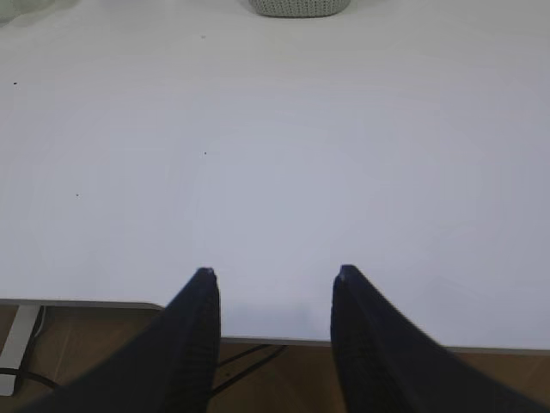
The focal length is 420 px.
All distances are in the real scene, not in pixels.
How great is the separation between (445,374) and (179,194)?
344mm

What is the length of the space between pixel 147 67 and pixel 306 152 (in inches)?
9.19

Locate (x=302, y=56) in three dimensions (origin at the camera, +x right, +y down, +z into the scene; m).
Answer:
(0.029, -0.150, 0.473)

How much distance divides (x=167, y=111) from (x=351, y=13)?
24.5cm

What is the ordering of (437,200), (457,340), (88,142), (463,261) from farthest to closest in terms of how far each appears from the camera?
(88,142) → (437,200) → (463,261) → (457,340)

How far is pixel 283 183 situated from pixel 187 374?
0.305 m

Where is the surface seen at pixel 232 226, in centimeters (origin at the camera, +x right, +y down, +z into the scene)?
(-3.8, 3.1, 36.5)

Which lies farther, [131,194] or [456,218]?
[131,194]

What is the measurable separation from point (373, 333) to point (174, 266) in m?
0.291

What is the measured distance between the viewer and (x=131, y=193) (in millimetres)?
399

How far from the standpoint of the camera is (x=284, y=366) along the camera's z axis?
0.958m

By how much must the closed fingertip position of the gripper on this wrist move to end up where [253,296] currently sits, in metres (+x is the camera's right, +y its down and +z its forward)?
(-0.017, 0.057, 0.208)

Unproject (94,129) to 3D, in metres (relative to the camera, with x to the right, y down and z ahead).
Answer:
(-0.195, -0.066, 0.454)

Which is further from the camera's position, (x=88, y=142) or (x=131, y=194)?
(x=88, y=142)

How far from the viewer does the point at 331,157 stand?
0.391m

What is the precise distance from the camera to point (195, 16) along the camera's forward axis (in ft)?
1.771

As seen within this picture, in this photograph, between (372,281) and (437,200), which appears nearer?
(372,281)

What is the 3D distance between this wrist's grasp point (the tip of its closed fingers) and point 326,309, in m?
0.209

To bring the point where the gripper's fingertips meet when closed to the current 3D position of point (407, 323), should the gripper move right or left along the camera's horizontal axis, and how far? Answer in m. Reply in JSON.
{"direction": "right", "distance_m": 0.028}

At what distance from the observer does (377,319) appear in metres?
0.087

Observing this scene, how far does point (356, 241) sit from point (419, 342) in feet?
0.875

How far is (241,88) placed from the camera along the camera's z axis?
1.503 ft

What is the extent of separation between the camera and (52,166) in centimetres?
43.2

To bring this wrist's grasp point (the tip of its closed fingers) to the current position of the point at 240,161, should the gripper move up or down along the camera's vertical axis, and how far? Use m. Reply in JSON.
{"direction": "up", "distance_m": 0.054}

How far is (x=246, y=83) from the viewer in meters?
0.461

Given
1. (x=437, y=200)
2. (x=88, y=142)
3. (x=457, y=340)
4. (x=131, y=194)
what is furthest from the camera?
(x=88, y=142)

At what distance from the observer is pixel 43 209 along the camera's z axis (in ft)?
1.323
